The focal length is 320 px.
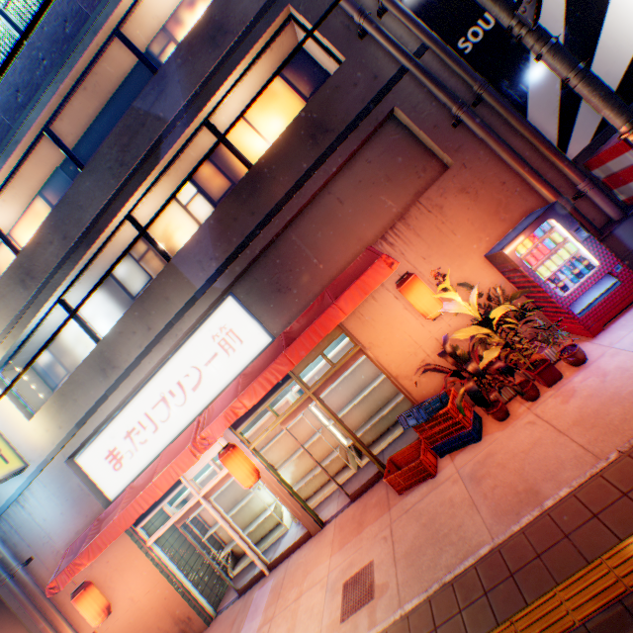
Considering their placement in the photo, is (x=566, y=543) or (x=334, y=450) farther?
(x=334, y=450)

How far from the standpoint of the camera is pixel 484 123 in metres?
5.71

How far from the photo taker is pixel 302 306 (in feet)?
23.2

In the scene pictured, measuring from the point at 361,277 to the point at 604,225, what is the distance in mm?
4553

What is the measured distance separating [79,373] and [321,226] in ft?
22.5

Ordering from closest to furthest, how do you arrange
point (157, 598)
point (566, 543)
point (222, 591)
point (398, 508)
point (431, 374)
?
point (566, 543) → point (398, 508) → point (431, 374) → point (157, 598) → point (222, 591)

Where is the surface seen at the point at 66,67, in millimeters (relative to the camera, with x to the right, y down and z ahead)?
(-5699, -5677, 7223)

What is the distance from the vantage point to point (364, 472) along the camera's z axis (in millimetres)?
7824

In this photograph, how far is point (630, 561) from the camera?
2.64 meters

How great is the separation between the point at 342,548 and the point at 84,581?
6.52 metres

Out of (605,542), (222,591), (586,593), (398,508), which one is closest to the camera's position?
(586,593)

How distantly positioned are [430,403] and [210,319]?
5045 mm

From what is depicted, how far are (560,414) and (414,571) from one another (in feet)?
9.69

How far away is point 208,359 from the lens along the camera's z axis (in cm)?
745

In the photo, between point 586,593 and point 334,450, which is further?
point 334,450

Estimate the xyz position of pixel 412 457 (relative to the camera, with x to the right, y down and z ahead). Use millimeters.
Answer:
(1925, 2813, 6316)

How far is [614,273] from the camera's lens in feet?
16.6

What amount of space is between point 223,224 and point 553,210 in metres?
6.16

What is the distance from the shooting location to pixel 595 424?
3.92m

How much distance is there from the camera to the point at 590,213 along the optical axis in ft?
19.2

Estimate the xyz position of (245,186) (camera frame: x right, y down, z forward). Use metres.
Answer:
(-1.52, -2.79, 6.79)

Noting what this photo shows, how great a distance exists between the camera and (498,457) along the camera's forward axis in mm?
4738

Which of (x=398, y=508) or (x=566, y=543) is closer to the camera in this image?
(x=566, y=543)
